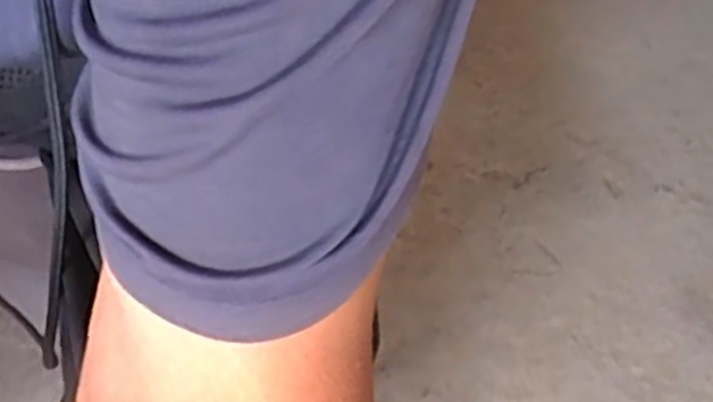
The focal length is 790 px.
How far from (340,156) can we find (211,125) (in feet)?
0.085

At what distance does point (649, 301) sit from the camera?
0.811 m

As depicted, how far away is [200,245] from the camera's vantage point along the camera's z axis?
0.161 metres

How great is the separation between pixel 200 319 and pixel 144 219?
0.026 meters

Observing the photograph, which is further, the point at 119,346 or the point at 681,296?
the point at 681,296

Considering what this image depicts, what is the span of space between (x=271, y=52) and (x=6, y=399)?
702mm

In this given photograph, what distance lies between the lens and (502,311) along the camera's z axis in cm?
81.5

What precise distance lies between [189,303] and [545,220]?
2.411 ft

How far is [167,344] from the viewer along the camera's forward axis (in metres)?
0.181

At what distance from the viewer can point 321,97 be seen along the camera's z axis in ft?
0.498

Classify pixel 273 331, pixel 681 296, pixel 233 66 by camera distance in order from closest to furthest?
pixel 233 66
pixel 273 331
pixel 681 296

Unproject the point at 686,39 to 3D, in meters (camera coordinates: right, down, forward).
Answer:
(0.392, -0.192, 0.966)

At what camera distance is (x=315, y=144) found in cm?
15.4

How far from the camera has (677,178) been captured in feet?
2.900

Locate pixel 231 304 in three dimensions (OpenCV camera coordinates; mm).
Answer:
(-27, 22, 169)

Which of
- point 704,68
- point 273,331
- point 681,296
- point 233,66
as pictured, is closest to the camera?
point 233,66

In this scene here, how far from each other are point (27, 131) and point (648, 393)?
61.8cm

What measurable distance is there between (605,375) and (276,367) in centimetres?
67.3

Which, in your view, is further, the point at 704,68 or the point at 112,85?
the point at 704,68

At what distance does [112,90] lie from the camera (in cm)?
15.8

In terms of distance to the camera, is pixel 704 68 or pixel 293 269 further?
pixel 704 68

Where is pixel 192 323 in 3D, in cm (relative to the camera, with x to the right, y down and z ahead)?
(-3.6, 2.7, 17.4)

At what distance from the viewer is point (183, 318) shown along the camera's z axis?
0.174m
